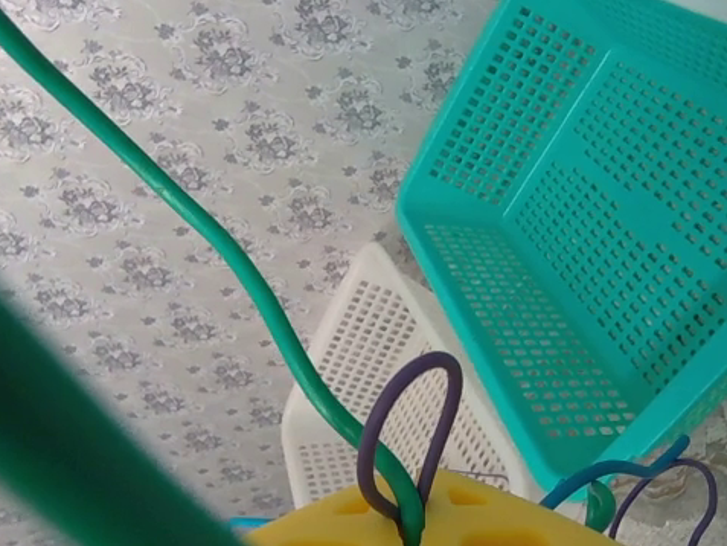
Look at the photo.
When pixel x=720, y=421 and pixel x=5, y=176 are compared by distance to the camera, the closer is pixel x=720, y=421.
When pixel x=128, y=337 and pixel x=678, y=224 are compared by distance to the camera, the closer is pixel x=678, y=224.
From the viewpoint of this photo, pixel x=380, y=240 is 65.0 centimetres away.
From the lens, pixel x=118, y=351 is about 65.6 centimetres away.
